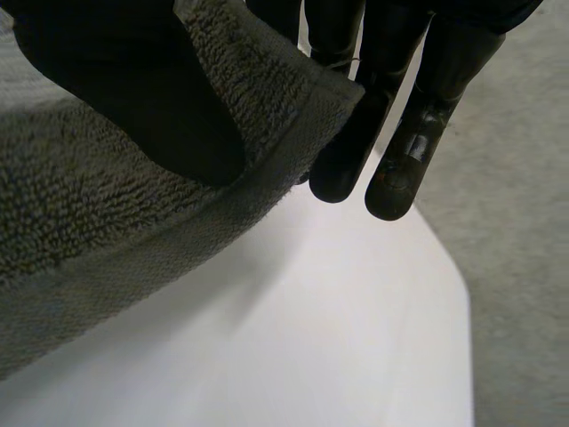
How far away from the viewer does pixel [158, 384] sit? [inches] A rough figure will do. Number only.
6
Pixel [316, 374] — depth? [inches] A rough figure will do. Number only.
9
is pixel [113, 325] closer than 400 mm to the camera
yes
